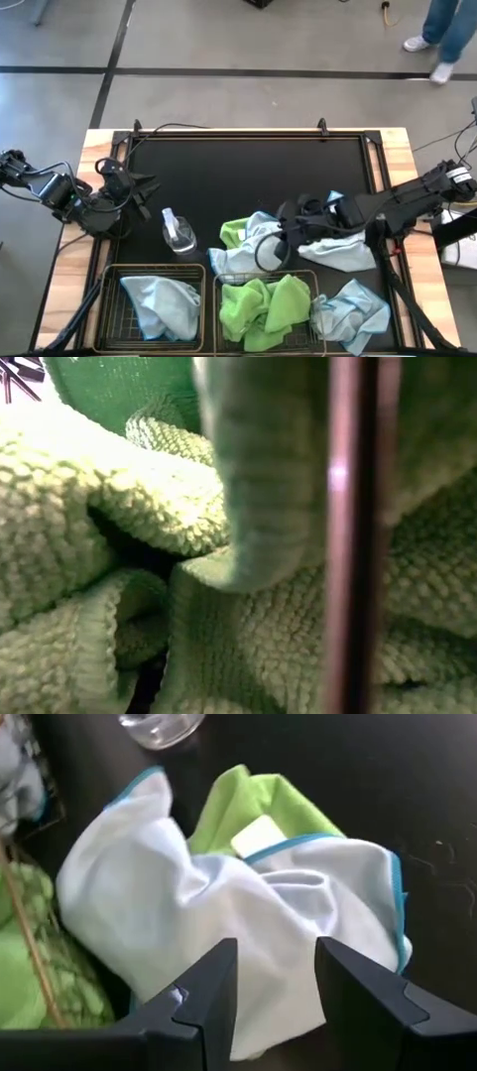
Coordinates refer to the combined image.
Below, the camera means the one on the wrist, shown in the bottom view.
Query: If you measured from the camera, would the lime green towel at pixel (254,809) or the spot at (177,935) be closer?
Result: The spot at (177,935).
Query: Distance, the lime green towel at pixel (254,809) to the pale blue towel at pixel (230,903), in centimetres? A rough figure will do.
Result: 8 cm.
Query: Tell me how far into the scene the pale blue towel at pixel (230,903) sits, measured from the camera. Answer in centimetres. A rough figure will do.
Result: 22 cm.
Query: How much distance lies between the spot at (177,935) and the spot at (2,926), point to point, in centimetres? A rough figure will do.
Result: 11 cm.
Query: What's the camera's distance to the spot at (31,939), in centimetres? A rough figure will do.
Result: 21 cm.
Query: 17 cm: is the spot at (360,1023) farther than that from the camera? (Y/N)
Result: N.
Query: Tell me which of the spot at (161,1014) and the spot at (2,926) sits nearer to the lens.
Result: The spot at (161,1014).
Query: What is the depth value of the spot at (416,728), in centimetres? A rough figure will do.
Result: 32 cm.
